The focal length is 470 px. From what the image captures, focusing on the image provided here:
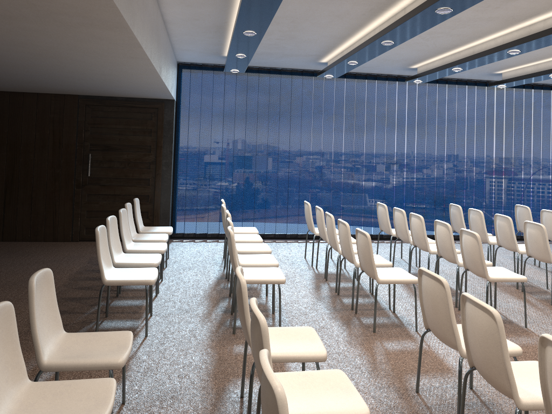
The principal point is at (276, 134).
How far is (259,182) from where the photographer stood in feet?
28.2

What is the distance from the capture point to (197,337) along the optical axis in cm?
409

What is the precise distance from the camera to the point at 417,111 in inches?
357

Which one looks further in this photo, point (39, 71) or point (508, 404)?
point (39, 71)

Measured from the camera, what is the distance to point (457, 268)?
17.0 feet

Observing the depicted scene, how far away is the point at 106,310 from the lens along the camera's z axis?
4488mm

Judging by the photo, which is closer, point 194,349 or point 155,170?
point 194,349

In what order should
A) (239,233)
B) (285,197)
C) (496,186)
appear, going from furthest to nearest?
(496,186) → (285,197) → (239,233)

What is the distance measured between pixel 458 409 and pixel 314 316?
206cm

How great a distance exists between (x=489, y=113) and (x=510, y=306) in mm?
4960

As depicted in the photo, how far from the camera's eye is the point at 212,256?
714cm

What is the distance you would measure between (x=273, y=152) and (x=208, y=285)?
3.44m

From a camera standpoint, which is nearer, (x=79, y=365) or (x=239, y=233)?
(x=79, y=365)

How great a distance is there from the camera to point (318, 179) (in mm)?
8782

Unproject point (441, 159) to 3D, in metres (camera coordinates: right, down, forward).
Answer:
(3.20, 0.50, 9.14)

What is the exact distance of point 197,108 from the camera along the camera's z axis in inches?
334

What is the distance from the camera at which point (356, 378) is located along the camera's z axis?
3444 mm

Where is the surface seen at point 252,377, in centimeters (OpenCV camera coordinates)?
(-13, 136, 265)

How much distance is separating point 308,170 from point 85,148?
12.8 feet

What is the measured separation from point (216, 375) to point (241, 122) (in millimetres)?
5533

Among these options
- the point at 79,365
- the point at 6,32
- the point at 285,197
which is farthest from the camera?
the point at 285,197

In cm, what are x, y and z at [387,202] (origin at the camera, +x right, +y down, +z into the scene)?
(212, 130, 894)

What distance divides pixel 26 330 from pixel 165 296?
143 centimetres
